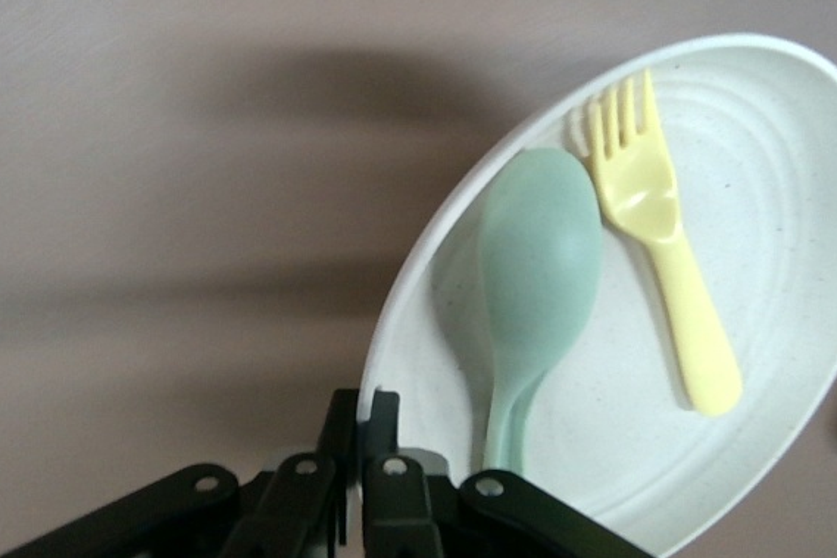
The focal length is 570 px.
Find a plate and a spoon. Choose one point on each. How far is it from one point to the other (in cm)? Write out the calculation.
Plate: pixel (764, 119), depth ≈ 17.4 cm
Spoon: pixel (540, 223), depth ≈ 15.1 cm
Difference in the image plane ≈ 8.2 cm
Depth difference = 17.4 - 15.1 = 2.3 cm
Straight-line distance = sqrt(difference in the image plane^2 + depth difference^2) = sqrt(8.2^2 + 2.3^2) = 8.5 cm
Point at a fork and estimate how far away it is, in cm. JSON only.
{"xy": [633, 165], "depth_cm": 16.8}
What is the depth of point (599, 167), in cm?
16.7
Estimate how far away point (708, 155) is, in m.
0.180
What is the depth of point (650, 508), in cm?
21.5
